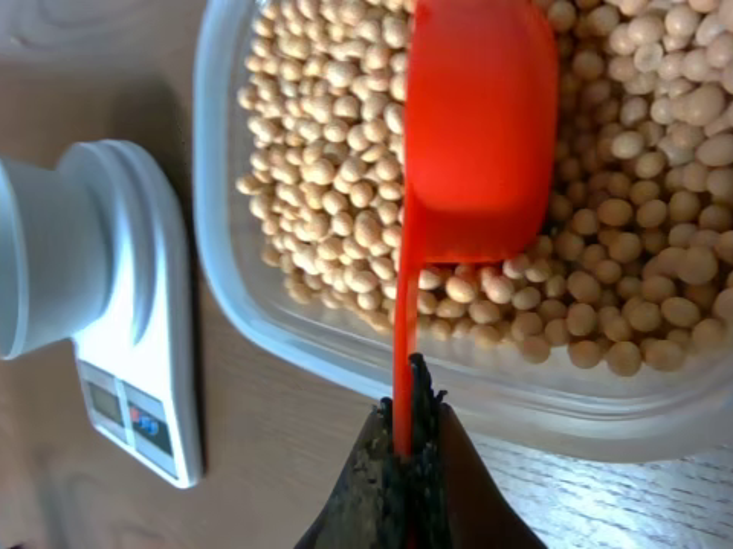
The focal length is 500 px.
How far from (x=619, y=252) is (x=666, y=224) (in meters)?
0.010

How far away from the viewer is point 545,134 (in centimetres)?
9.7

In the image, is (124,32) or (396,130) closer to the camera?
(396,130)

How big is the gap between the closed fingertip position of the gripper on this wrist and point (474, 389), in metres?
0.026

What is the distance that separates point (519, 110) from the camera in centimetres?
9.5

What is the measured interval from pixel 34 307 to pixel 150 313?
0.189 ft

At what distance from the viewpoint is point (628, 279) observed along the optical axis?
10.0cm

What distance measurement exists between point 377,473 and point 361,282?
0.069 meters

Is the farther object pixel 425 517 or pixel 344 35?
pixel 344 35

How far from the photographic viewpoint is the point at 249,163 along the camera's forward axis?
160 mm

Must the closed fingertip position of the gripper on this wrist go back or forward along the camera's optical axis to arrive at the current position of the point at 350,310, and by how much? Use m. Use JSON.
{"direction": "forward", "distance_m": 0.048}

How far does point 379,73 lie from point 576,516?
0.151m

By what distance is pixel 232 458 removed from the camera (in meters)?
0.302

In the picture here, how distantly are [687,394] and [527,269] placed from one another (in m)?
0.042

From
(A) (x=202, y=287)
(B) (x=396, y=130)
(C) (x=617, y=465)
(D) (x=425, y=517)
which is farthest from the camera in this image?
(A) (x=202, y=287)

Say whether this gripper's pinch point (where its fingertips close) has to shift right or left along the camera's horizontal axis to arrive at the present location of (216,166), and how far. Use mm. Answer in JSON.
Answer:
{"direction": "left", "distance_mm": 53}

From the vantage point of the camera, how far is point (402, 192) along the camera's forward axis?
126 millimetres

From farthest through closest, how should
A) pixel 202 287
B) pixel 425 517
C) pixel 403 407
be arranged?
pixel 202 287
pixel 403 407
pixel 425 517

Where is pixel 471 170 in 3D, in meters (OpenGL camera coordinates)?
(0.021, 0.021, -0.097)

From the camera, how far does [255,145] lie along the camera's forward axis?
0.518 ft

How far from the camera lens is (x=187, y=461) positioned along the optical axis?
314mm

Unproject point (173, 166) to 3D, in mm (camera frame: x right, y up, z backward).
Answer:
(-121, 68, -320)

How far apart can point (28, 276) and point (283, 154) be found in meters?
0.186

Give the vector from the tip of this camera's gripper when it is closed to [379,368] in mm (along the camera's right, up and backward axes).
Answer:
(-2, 10, -32)

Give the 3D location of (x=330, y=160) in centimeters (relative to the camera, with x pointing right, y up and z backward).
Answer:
(-1.0, 3.3, -14.3)

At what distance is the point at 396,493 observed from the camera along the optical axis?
68 mm

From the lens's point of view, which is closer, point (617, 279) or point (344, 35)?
point (617, 279)
